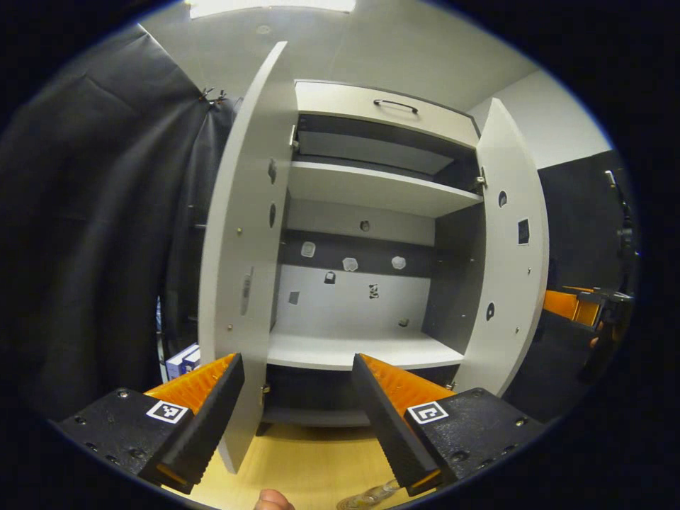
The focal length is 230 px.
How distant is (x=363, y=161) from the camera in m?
0.689

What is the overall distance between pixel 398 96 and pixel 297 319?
78.5cm

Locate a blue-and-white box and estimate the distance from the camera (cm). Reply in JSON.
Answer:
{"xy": [177, 360], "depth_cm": 36.7}

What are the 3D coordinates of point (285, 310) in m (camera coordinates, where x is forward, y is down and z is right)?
(0.658, 0.194, -0.164)

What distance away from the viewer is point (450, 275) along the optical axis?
592mm

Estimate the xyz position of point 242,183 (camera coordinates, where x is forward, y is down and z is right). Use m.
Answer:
(0.166, -0.068, -0.078)

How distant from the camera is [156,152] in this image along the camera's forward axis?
0.434 metres

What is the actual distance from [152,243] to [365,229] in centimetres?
65.2

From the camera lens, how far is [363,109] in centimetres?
42.8

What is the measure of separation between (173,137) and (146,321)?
2.263 ft

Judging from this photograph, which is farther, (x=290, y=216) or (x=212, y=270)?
(x=290, y=216)

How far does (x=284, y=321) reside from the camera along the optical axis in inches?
25.77

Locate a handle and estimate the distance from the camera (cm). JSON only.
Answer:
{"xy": [396, 103], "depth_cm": 43.3}

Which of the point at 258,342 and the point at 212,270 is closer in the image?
the point at 212,270

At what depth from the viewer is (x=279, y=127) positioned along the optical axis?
0.865 ft

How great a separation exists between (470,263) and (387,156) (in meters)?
0.421

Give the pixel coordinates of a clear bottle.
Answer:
(369, 496)

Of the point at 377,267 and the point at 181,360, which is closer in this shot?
the point at 181,360

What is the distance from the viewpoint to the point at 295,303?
661mm

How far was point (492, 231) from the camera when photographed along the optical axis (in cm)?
42.8
